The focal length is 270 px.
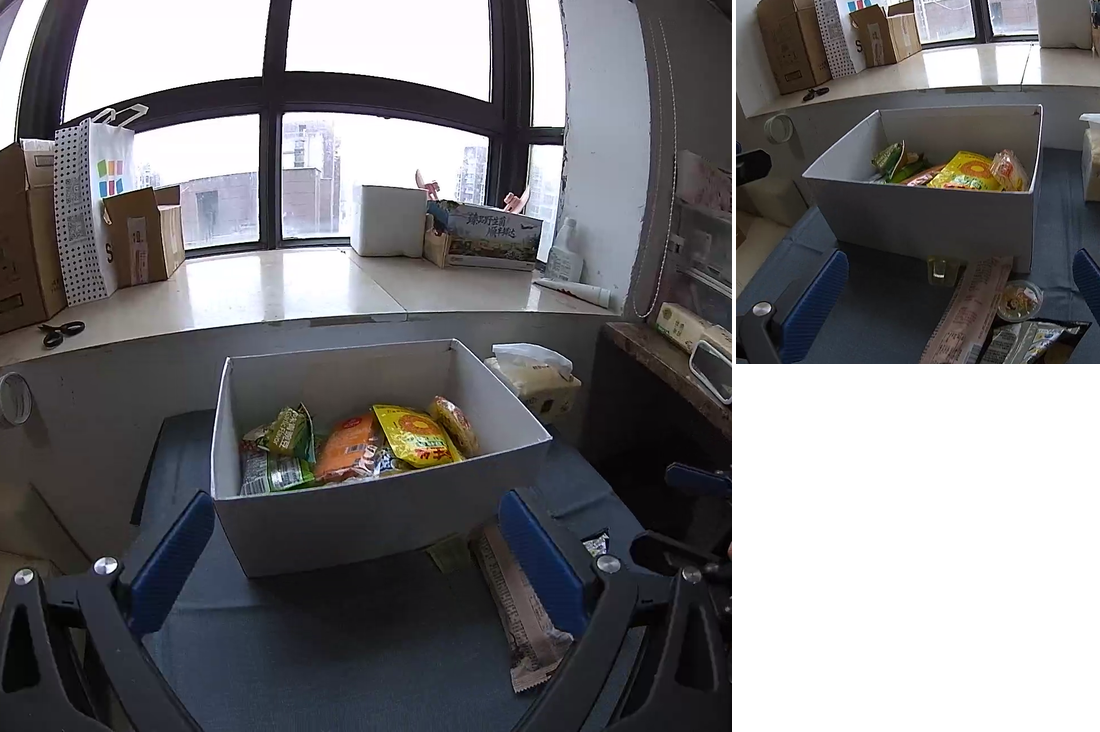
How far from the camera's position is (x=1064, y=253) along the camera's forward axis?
28.4 centimetres

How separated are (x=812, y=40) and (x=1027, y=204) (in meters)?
0.880

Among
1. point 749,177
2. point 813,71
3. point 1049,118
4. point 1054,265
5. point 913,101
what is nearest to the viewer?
point 749,177

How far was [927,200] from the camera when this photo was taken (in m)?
0.264

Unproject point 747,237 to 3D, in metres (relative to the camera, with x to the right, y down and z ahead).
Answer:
(-0.673, 0.214, 0.891)

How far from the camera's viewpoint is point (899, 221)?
305 millimetres

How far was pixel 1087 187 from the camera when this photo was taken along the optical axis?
324 mm

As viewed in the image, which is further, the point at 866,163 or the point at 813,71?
the point at 813,71

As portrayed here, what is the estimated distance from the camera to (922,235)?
30.5cm

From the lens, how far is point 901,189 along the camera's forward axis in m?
0.270

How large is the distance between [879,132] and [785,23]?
65.1cm

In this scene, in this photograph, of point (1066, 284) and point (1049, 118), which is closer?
point (1066, 284)

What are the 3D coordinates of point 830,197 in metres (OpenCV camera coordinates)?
(-0.113, 0.020, 0.336)

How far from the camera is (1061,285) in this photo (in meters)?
0.253

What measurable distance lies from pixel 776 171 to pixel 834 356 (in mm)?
838

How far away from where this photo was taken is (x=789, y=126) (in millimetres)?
728

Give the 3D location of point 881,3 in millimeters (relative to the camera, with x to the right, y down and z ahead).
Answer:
(-173, -722, 930)

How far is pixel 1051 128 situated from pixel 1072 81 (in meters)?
0.096

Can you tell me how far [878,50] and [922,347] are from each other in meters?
0.857

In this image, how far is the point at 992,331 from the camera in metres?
0.214

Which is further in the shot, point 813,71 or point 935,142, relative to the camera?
point 813,71

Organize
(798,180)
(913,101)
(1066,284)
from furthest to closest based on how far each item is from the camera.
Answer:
(798,180), (913,101), (1066,284)

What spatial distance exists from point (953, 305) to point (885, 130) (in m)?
0.351
